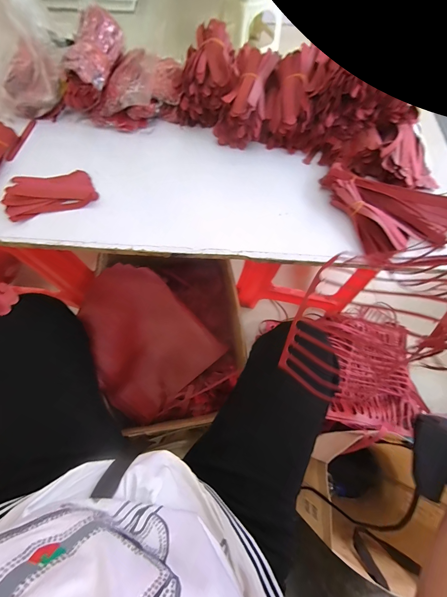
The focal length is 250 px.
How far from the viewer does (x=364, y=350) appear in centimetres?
77.8

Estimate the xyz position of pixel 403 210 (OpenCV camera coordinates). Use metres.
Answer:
(0.328, -0.161, 0.462)

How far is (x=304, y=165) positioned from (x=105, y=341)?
0.630 meters

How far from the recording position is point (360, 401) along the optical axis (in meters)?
0.696

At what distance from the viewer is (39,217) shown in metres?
0.470

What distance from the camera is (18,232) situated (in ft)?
1.533

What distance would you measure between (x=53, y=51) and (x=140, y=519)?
30.54 inches

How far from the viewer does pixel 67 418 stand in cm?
51.1

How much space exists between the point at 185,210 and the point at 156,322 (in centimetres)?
31.0

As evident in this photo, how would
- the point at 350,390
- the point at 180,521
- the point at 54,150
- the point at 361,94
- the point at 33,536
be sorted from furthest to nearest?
the point at 350,390 → the point at 54,150 → the point at 361,94 → the point at 180,521 → the point at 33,536

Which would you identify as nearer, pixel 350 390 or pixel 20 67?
pixel 20 67

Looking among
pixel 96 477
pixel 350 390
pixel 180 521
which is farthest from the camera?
pixel 350 390

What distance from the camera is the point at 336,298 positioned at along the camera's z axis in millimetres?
749

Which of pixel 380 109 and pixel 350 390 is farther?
pixel 350 390

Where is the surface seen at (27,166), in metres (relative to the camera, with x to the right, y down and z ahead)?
(-0.404, -0.272, 0.522)

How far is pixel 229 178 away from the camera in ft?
1.936

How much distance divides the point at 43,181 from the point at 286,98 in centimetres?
48.2

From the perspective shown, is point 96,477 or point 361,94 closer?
point 96,477

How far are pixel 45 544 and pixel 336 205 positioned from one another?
0.577 m

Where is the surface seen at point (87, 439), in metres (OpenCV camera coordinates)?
(-0.285, 0.295, 0.531)

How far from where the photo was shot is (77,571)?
175mm

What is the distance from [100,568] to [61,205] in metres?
0.523

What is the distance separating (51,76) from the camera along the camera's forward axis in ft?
1.659
